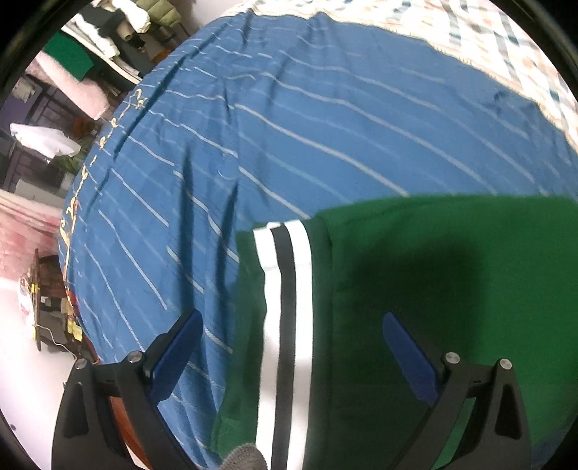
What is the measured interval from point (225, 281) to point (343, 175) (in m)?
0.128

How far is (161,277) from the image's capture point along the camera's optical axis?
19.0 cm

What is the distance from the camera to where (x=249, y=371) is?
0.474 ft

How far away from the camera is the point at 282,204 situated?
177 mm

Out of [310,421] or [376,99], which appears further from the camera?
[376,99]

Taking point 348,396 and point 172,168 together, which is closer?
point 348,396

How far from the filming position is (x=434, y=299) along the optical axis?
0.418ft

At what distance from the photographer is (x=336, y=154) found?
0.173 metres

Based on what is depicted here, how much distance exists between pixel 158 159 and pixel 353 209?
10.03 inches

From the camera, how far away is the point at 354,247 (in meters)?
0.150

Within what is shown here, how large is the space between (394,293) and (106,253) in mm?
346

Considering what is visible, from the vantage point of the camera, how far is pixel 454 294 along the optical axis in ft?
0.405

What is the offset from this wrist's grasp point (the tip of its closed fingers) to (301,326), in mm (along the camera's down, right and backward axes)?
(22, 7, -14)

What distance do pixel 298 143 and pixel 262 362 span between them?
0.603ft

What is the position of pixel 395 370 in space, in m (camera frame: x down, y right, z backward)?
(0.089, 0.073, -0.124)

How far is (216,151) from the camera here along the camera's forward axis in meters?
0.210

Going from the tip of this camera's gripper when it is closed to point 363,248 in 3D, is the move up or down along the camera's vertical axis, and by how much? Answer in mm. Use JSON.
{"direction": "up", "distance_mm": 32}

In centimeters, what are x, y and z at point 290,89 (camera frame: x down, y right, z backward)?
(-17.5, -0.1, -20.5)

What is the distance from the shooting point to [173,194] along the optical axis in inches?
8.25

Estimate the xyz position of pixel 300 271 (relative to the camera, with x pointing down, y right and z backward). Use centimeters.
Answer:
(1.9, 0.6, -15.4)

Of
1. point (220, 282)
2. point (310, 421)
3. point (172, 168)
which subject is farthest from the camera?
point (172, 168)

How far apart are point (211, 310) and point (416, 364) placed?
0.151 metres

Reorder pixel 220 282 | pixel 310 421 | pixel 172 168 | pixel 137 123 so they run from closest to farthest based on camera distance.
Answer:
pixel 310 421
pixel 220 282
pixel 172 168
pixel 137 123

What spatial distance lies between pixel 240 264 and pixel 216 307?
4.1 centimetres

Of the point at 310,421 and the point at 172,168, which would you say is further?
the point at 172,168

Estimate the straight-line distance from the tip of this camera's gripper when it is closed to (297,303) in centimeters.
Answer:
2.0

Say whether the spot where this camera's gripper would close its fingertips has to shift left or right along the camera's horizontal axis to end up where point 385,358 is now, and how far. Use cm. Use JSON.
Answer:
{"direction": "right", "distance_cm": 6.5}
